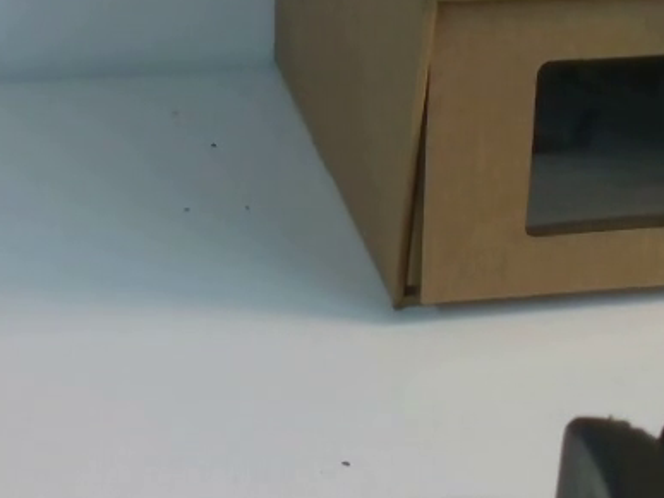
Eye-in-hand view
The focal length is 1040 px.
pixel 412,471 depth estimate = 0.35 m
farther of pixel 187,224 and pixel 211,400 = Pixel 187,224
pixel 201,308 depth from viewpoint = 0.43 m
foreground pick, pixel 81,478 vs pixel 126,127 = Pixel 81,478
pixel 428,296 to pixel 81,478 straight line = 0.16 m
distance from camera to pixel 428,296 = 0.42 m
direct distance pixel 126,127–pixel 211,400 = 0.25 m
